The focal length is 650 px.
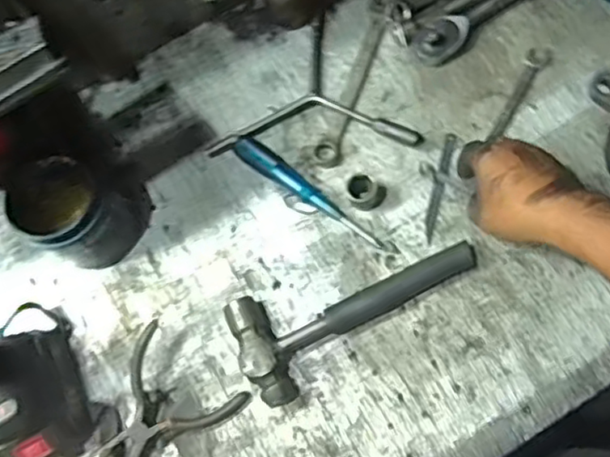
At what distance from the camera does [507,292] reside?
62.8 centimetres

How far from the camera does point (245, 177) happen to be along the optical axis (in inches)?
27.96

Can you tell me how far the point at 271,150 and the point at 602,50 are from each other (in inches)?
15.12

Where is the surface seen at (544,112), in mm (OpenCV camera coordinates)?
(264, -127, 673)

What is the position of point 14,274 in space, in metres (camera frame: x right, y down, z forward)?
(-0.304, 0.047, 0.737)

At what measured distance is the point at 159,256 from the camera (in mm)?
705

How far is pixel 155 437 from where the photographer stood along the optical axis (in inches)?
25.40

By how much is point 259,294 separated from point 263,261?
0.034m

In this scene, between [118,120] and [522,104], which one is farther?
[118,120]

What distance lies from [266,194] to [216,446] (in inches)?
10.01

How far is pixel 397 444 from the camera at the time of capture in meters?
0.606

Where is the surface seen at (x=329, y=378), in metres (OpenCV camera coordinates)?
(0.028, 0.144, 0.635)

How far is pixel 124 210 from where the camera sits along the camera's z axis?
27.76 inches

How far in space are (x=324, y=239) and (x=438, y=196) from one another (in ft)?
0.420

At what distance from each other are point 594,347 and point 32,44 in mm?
547

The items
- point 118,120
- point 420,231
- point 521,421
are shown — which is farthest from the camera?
point 118,120

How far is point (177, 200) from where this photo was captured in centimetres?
72.1

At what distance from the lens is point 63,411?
2.085 feet

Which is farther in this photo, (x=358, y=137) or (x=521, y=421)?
(x=358, y=137)

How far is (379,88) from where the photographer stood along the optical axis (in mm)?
716

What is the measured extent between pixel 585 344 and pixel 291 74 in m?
0.429

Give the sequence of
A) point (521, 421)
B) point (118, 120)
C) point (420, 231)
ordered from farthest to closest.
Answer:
1. point (118, 120)
2. point (420, 231)
3. point (521, 421)
